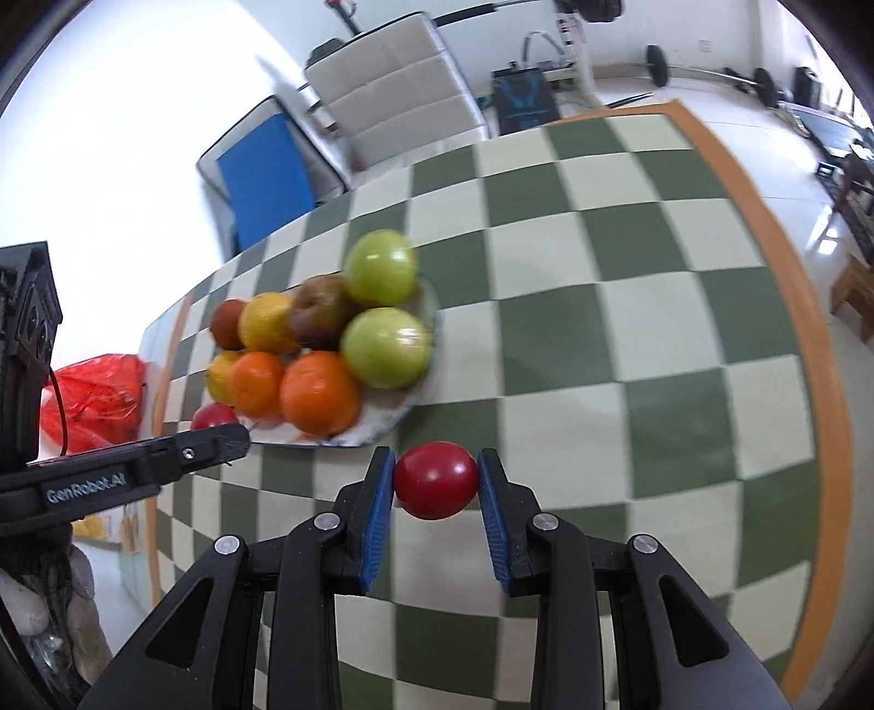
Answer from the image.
Since the green fruit at (383, 346) won't move, the checkered cloth at (620, 346) must go to the left in the image to meet it.
The side of the image the brown apple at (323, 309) must move toward to reach the checkered cloth at (620, 346) is the right.
